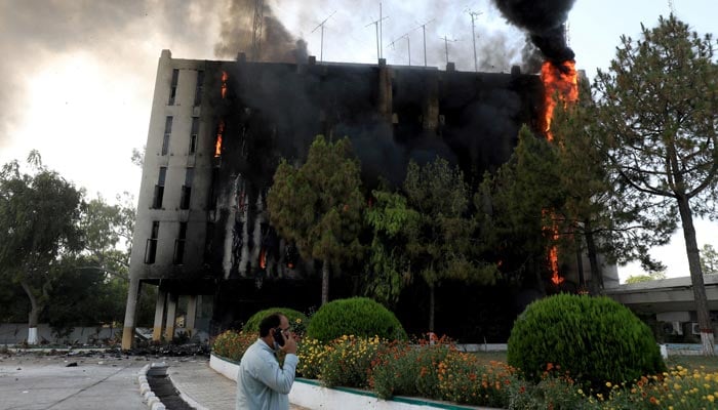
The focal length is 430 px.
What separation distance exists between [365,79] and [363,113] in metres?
2.67

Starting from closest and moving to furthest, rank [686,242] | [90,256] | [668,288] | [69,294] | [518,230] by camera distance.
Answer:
1. [686,242]
2. [518,230]
3. [668,288]
4. [69,294]
5. [90,256]

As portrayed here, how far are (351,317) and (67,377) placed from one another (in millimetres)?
9601

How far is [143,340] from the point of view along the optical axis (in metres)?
31.9

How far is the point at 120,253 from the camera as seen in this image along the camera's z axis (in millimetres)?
50656

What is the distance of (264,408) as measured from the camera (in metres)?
3.27

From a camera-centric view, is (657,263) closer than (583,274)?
Yes

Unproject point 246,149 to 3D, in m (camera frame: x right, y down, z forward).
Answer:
(-7.06, -3.51, 26.75)

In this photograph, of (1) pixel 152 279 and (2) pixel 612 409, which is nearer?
(2) pixel 612 409

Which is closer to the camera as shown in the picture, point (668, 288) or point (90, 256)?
point (668, 288)

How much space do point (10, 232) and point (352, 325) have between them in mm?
34103

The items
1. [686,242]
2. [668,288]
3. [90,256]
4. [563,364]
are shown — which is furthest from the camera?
[90,256]

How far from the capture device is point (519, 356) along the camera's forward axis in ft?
20.0

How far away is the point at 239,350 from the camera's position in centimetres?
1297

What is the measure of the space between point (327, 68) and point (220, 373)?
20941 millimetres

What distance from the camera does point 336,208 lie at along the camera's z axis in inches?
806

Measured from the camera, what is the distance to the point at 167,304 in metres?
31.7

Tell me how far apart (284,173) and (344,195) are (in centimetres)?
322

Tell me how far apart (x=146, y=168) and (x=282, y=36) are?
1767 cm

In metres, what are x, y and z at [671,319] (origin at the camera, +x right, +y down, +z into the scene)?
(20.39, 7.47, 27.78)

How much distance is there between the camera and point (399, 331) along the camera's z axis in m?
10.1

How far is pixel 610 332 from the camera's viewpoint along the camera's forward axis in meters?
5.50

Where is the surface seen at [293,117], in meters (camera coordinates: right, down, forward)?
(-4.19, -5.64, 27.36)
